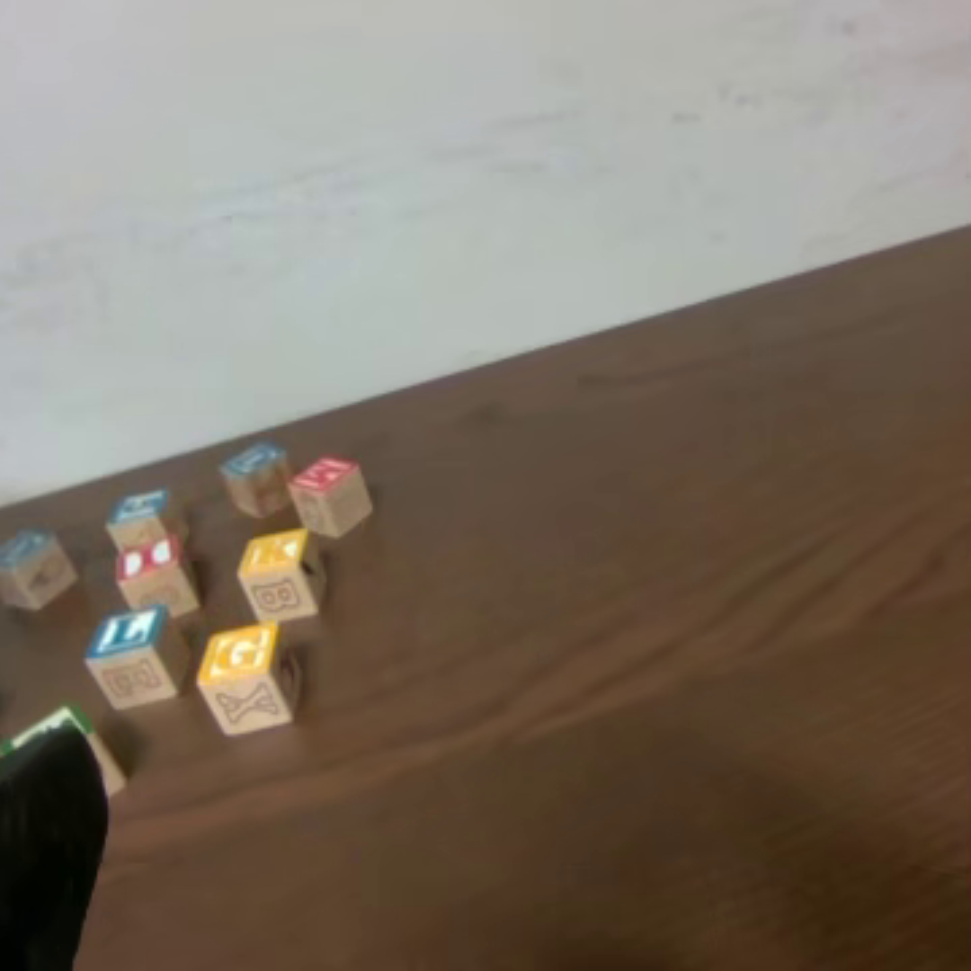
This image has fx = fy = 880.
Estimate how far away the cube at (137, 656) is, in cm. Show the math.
Real size ≈ 3.9 cm
Opposite edges: (126, 612), (148, 699)
Size in the image = √((148 − 126)² + (699 − 612)²) = 90 px
Depth = focal length × real size ÷ size in the image = 880 × 3.9 ÷ 90 = 38.1 cm
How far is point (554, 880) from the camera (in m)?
0.273
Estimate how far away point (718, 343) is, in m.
0.582
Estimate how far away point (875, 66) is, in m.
0.599
